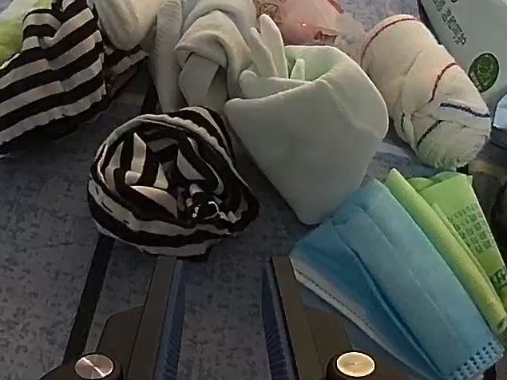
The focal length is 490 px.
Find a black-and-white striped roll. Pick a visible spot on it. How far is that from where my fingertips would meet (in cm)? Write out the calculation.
Where the fingertips would meet: pixel (216, 274), depth ~ 13.1 cm
Black-and-white striped roll: pixel (165, 185), depth ~ 18.0 cm
Forward = object depth - fingertip depth = 18.0 - 13.1 = 4.9 cm
Right of the fingertips ~ -1.9 cm
Down from the fingertips ~ -2.1 cm
Total distance = sqrt(forward**2 + right**2 + down**2) = sqrt(4.9**2 + (-1.9)**2 + (-2.1)**2) = 5.7 cm
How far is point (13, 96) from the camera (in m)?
0.18
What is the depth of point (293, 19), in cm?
24.1
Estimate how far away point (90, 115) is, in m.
0.20
